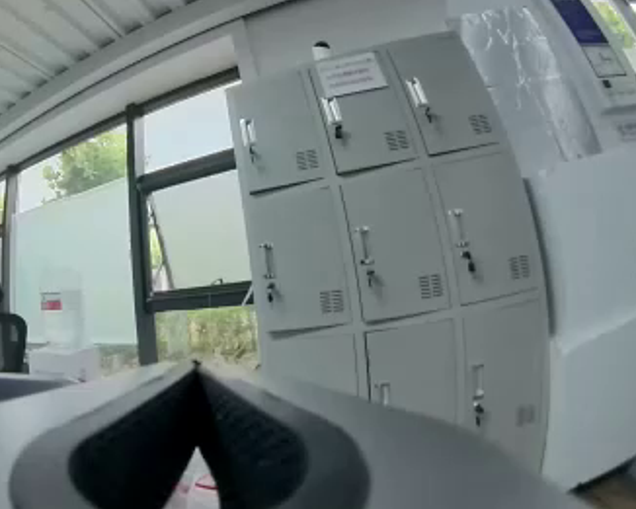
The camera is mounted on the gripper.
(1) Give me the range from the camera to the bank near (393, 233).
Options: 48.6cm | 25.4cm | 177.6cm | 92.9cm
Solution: 92.9cm
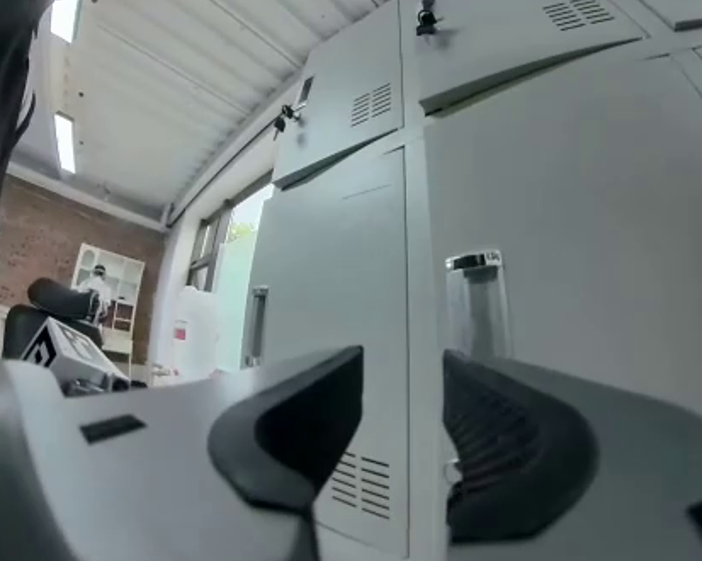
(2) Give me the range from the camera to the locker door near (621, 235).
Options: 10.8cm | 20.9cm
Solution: 10.8cm
